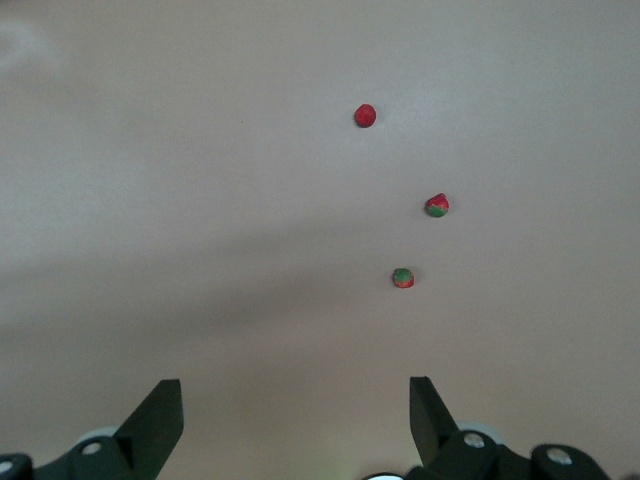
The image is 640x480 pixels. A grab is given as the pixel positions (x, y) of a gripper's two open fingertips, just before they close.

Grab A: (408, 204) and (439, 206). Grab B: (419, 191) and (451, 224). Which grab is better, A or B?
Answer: B

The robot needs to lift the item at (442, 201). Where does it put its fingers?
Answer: [[421, 204], [452, 206]]

